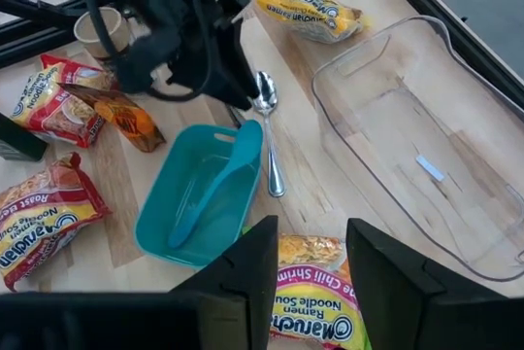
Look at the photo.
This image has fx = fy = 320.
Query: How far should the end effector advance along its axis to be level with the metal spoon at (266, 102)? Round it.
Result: 35 cm
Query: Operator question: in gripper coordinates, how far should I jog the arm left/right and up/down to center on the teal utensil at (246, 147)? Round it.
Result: 5 cm to the left, then 4 cm down
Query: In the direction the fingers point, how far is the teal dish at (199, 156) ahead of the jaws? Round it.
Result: 29 cm
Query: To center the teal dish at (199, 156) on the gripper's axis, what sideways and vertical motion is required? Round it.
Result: 12 cm to the left, then 6 cm down
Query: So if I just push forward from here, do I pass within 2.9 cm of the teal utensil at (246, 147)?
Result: No
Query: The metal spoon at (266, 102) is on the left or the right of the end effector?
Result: Left
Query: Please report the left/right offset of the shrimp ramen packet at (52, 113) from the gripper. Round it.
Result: 32 cm to the left
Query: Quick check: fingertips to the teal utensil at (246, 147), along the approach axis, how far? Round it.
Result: 24 cm
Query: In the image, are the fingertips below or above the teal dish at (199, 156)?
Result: Below
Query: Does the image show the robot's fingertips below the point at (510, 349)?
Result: No
